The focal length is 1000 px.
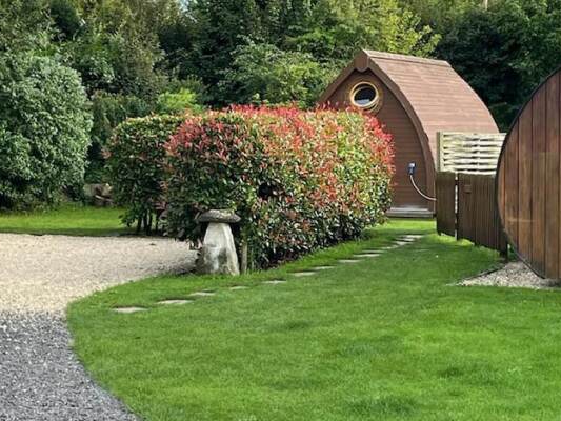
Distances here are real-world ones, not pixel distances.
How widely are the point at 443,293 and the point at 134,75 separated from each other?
1983cm

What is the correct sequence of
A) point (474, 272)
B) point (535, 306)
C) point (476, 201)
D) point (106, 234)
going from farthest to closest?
point (106, 234)
point (476, 201)
point (474, 272)
point (535, 306)

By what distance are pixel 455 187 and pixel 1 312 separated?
8.43m

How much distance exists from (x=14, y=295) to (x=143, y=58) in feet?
60.7

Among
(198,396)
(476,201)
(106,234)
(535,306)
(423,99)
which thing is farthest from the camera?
(423,99)

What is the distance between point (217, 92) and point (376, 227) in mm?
12635

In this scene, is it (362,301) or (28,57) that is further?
(28,57)

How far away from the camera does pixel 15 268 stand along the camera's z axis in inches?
505

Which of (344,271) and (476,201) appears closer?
(344,271)

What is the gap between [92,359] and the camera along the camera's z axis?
7133mm

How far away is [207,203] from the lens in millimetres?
11794

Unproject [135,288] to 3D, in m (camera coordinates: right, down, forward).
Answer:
(-1.56, 0.84, 10.73)

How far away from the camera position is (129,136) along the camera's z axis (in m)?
16.9

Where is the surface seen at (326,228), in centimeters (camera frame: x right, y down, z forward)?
(66, 26, 1423)

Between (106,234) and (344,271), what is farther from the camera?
(106,234)

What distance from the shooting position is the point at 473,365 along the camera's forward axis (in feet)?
21.4

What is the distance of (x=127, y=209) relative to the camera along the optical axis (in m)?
18.2

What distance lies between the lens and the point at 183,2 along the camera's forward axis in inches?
1422

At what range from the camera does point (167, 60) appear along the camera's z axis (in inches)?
1233

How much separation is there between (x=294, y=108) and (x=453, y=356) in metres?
7.81

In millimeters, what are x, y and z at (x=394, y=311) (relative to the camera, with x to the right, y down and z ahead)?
(1000, 884, 8776)

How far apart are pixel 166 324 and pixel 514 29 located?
26.2 metres

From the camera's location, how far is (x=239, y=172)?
38.8ft
